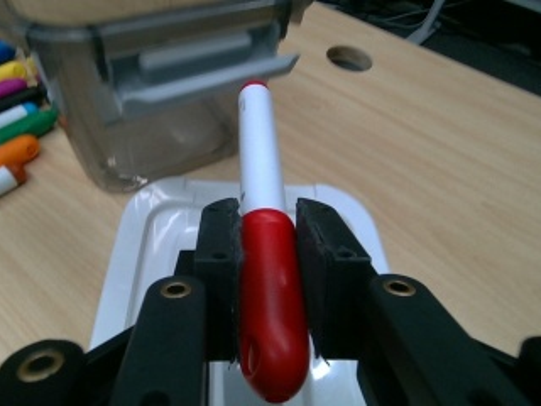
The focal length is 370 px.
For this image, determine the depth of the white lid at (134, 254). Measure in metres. 0.210
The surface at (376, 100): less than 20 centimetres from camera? no
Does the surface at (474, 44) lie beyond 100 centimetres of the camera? yes
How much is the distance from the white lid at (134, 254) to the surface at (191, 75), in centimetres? 10.7
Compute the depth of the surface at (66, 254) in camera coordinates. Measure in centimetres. 21.4
